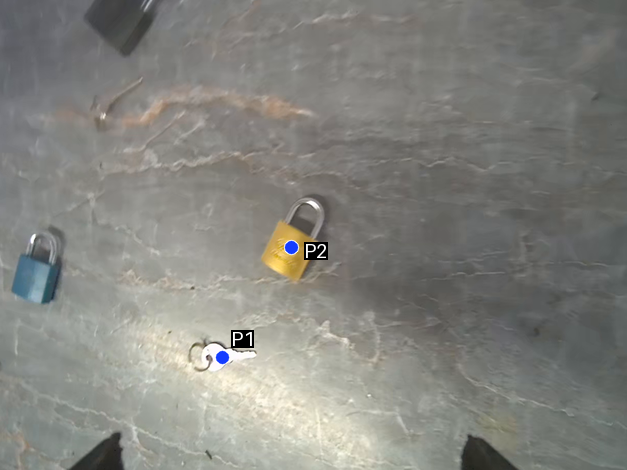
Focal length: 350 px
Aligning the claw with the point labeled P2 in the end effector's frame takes 0.2 cm to the right and 0.8 cm up.
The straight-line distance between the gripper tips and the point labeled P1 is 12.1 cm.
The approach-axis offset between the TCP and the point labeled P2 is 11.1 cm.
